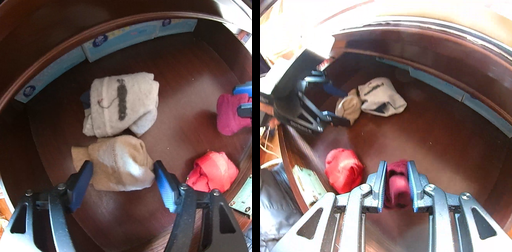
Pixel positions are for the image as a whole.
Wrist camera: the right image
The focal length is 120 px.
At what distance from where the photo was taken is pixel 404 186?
0.293ft

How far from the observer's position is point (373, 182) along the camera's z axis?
8.9 centimetres

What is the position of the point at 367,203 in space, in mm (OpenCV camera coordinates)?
(-14, 51, 66)

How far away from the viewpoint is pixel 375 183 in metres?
0.084

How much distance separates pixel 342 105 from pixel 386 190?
0.131 metres

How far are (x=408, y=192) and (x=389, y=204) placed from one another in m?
0.020

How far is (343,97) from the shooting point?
0.572 ft

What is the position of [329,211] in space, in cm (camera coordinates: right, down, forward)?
(-3.7, 5.1, 5.3)

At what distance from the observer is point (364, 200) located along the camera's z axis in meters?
0.069

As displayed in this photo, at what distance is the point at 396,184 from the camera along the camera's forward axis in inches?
3.58

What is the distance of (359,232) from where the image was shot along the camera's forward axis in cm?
4.0

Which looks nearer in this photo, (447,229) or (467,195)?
(447,229)

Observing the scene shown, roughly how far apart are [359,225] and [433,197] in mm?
51

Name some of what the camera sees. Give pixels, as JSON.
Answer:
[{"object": "drawer floor", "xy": [443, 136]}]

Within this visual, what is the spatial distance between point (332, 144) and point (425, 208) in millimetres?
162

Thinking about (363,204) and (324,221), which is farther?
(363,204)

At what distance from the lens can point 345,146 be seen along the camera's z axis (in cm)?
16.9

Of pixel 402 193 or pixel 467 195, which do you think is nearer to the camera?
pixel 467 195
